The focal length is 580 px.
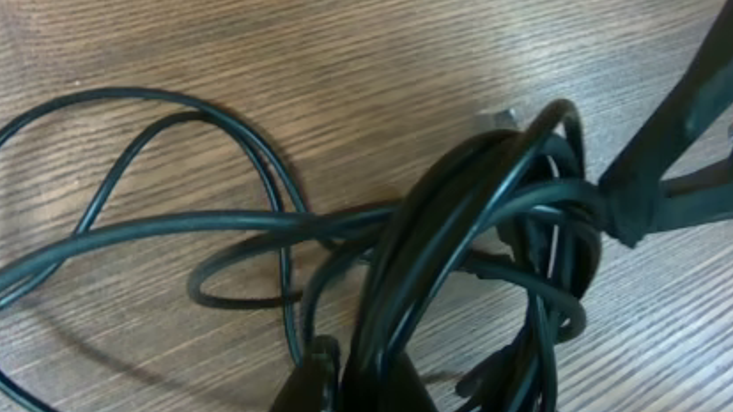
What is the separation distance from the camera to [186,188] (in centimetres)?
19.9

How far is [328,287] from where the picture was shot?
8.53 inches

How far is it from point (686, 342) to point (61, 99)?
0.300 metres

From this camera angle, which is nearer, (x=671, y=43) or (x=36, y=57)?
(x=36, y=57)

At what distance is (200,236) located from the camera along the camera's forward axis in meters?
0.201

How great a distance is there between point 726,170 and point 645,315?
158 mm

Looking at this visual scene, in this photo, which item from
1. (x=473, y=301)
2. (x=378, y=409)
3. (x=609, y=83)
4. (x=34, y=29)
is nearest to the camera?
(x=378, y=409)

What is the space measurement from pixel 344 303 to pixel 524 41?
140 millimetres

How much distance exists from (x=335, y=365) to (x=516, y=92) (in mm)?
198

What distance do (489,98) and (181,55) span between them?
12.8 cm

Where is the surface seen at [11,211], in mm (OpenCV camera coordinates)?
(-112, 2, 179)

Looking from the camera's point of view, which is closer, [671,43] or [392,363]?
[392,363]

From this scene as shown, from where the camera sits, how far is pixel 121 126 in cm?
19.1

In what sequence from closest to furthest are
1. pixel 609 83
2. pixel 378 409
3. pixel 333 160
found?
pixel 378 409, pixel 333 160, pixel 609 83

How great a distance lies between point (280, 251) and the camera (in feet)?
0.693

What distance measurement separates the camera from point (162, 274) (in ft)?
0.645

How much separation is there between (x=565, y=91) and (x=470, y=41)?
5.5 centimetres

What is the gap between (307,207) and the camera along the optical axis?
8.50 inches

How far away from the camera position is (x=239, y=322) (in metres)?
0.207

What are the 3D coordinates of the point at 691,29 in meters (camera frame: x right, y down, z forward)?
(0.171, -0.093, 0.295)

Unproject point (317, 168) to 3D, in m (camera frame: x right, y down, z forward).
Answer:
(-0.019, -0.014, 0.218)

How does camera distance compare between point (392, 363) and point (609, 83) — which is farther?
point (609, 83)

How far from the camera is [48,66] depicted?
182mm
